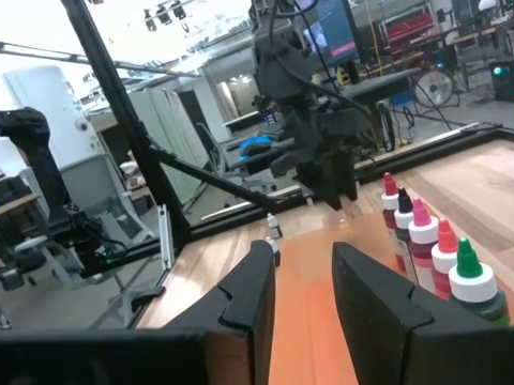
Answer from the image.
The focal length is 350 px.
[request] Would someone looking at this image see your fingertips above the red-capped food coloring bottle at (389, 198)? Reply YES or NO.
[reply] NO.
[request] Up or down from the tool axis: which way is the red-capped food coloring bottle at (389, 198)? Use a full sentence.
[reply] In the gripper's frame, pointing straight at the red-capped food coloring bottle at (389, 198) requires the gripper to move down.
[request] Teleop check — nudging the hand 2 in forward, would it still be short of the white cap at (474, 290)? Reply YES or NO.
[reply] YES.
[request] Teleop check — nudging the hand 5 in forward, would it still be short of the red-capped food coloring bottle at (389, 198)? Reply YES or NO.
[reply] YES.
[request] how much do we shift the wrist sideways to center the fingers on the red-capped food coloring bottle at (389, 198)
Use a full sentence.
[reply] The left-right offset of the red-capped food coloring bottle at (389, 198) with respect to the end effector is 0.124 m right.
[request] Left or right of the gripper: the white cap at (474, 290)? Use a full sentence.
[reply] With the gripper as reference, the white cap at (474, 290) sits to the right.
